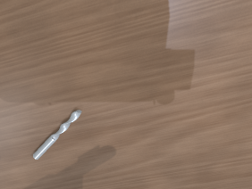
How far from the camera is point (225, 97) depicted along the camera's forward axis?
215mm

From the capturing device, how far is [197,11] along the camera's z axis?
175mm

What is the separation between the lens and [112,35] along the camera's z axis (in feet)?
0.59

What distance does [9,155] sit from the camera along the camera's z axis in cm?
23.5

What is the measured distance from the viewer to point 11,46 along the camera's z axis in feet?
0.58
